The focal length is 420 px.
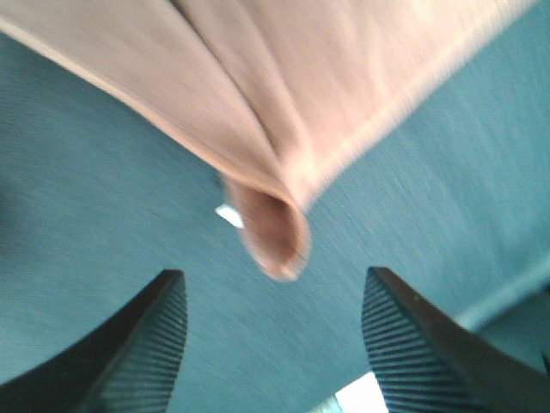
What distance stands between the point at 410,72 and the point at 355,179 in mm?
62

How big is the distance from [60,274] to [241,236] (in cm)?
10.2

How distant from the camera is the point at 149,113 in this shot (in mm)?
206

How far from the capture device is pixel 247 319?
26.6 centimetres

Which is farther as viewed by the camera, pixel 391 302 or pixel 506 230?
pixel 506 230

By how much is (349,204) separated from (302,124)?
2.24 inches

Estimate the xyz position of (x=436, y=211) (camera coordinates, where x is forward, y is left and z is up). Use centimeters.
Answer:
(25.1, -9.6, -1.4)

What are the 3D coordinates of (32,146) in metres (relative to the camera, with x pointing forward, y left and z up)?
(0.208, 0.117, 0.020)

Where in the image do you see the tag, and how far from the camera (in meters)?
(229,214), 0.235 meters

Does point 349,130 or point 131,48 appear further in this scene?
point 349,130

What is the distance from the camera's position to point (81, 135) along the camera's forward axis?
0.21 meters

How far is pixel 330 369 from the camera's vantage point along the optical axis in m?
0.29

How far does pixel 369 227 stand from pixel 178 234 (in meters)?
0.11

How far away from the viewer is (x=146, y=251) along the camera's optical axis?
0.782 feet

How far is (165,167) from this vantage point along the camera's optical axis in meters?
0.22

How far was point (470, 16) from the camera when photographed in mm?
207

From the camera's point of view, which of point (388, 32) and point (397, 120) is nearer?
point (388, 32)

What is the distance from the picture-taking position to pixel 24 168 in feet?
0.69
